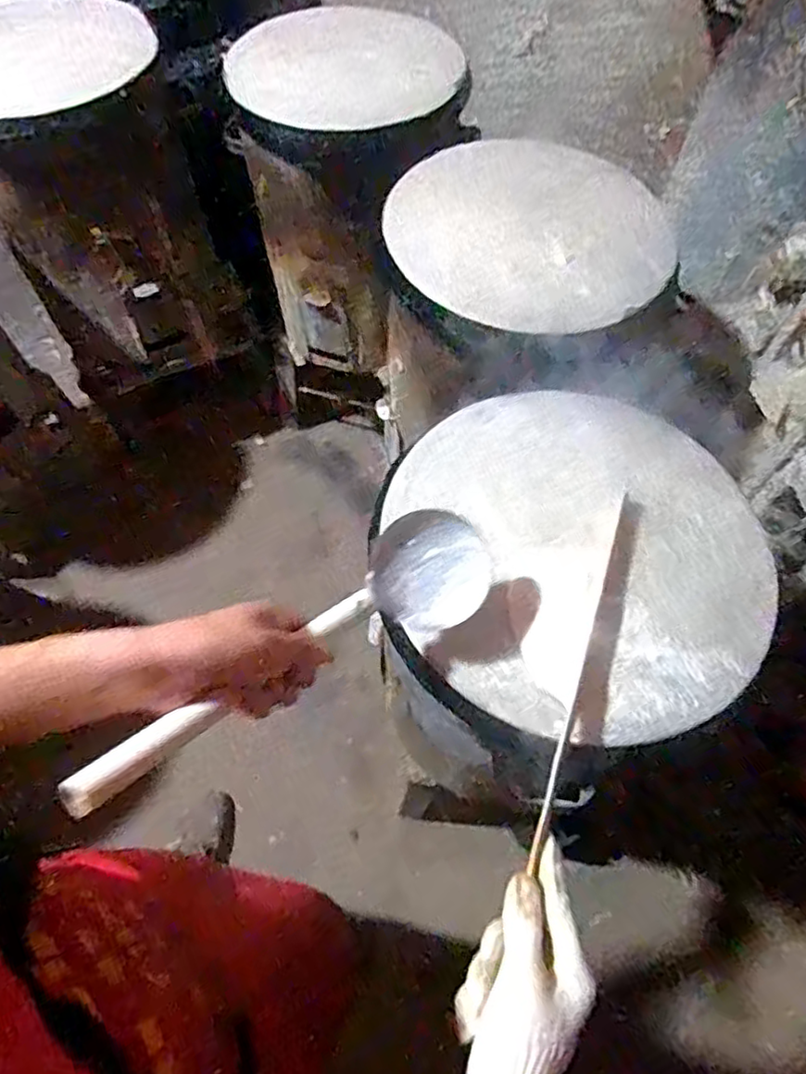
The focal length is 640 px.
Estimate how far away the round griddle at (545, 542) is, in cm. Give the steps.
Opposite edges: (380, 532), (764, 532)
True size ≈ 36.6 cm
Apparent size = 764 - 380 = 384 px
Distance = focal length * true size / apparent size = 640 * 36.6 / 384 = 61.0 cm
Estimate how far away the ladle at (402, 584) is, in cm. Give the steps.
Opposite edges: (57, 786), (491, 563)
True size ≈ 32.7 cm
Apparent size = sqrt((491 - 57)^2 + (786 - 563)^2) = 488 px
Distance = focal length * true size / apparent size = 640 * 32.7 / 488 = 42.9 cm
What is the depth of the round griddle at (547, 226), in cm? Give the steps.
Opposite edges: (381, 233), (674, 233)
True size ≈ 38.2 cm
Apparent size = 674 - 381 = 293 px
Distance = focal length * true size / apparent size = 640 * 38.2 / 293 = 83.4 cm
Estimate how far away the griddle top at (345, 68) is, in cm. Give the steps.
Opposite edges: (221, 68), (468, 68)
True size ≈ 38.2 cm
Apparent size = 468 - 221 = 247 px
Distance = focal length * true size / apparent size = 640 * 38.2 / 247 = 99.0 cm
